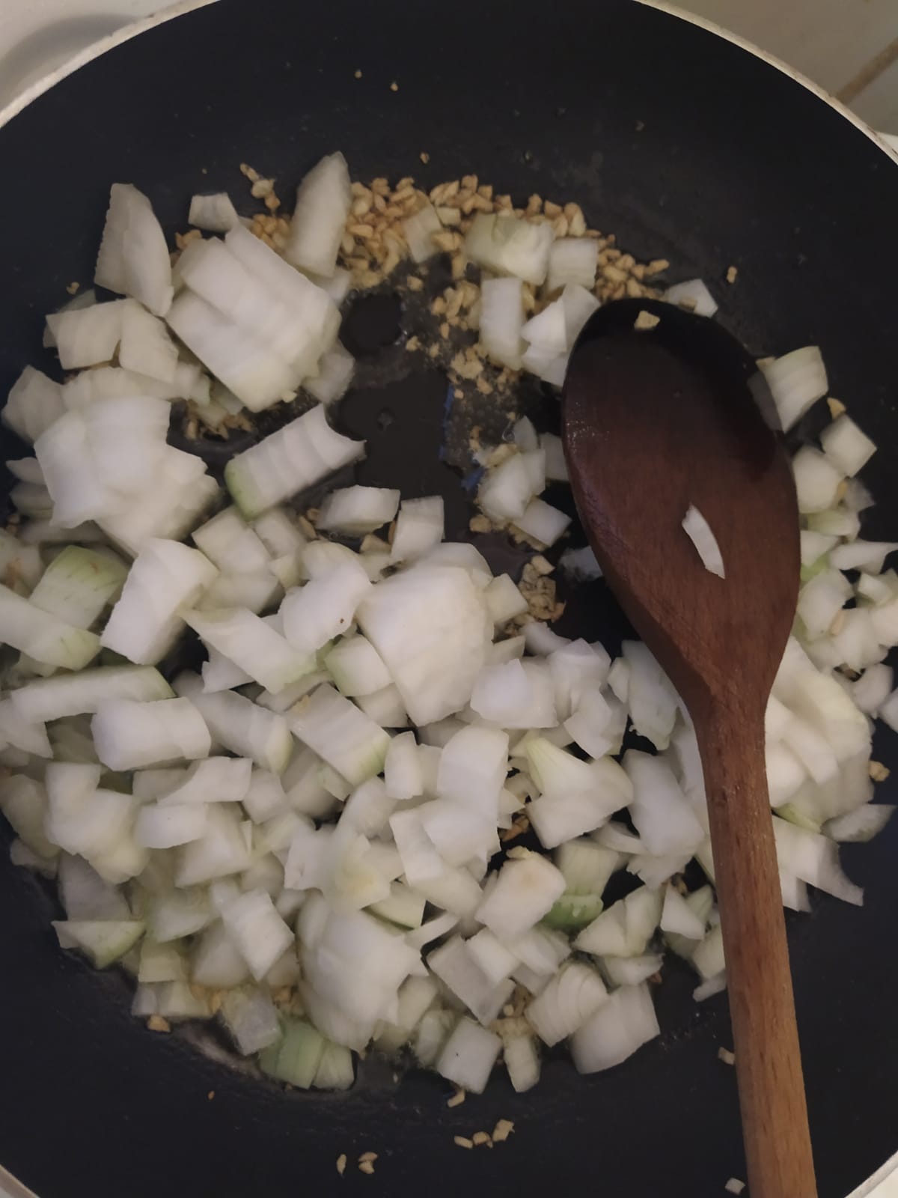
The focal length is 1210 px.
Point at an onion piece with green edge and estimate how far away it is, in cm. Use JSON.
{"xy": [287, 463], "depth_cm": 30.6}
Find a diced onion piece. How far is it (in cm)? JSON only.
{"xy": [87, 692], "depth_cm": 29.2}
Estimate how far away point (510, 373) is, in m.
0.325
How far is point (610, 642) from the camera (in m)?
0.324
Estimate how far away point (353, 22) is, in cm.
30.4
